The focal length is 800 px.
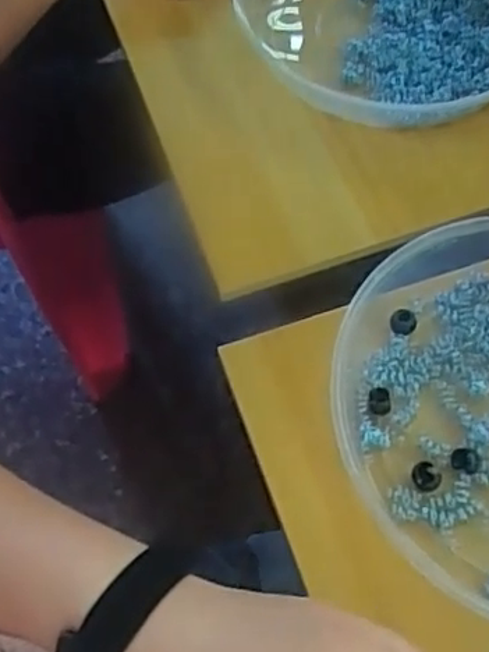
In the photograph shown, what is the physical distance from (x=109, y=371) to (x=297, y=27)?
0.535 metres

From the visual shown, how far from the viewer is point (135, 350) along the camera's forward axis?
3.324ft

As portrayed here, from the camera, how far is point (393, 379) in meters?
0.453

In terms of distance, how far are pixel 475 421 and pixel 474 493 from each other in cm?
3.9

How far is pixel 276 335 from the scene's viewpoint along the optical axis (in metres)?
0.474

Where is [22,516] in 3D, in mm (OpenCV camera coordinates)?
(-98, 83, 371)

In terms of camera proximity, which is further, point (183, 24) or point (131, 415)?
point (131, 415)

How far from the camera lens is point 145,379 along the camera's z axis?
1011 millimetres

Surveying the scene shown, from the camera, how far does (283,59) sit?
0.534 metres

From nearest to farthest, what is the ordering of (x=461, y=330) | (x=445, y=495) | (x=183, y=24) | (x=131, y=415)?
(x=445, y=495) < (x=461, y=330) < (x=183, y=24) < (x=131, y=415)

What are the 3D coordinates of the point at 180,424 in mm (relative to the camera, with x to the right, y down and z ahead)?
(-78, 119, 1010)

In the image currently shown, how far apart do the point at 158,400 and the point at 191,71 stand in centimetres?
52.9

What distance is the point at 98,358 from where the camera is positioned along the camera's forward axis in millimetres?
970

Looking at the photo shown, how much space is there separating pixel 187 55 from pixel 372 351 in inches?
10.38

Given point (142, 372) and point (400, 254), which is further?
point (142, 372)

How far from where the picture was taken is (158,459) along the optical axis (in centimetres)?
100.6

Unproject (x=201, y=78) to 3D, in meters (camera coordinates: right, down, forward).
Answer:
(-0.031, -0.180, 0.566)

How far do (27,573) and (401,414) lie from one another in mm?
207

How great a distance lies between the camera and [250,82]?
0.551m

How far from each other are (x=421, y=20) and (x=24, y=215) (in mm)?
425

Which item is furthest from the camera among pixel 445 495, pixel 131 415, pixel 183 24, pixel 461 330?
pixel 131 415

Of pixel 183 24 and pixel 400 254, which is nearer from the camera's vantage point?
pixel 400 254

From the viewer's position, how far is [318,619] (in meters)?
0.347
